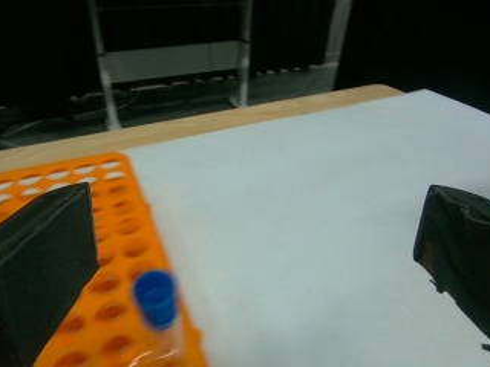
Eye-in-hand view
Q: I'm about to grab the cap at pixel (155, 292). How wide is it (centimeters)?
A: 1.4 centimeters
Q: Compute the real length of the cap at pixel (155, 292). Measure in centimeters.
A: 2.1 centimeters
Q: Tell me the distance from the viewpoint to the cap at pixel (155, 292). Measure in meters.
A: 0.120 meters
